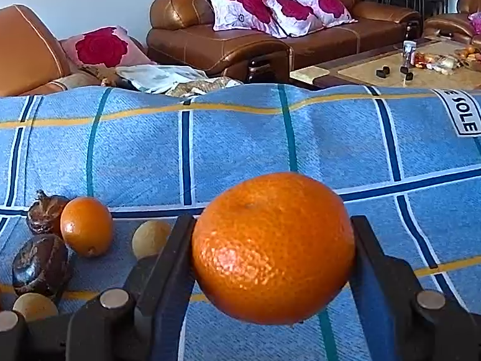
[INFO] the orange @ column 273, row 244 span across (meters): 0.043
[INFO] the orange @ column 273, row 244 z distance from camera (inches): 3.5
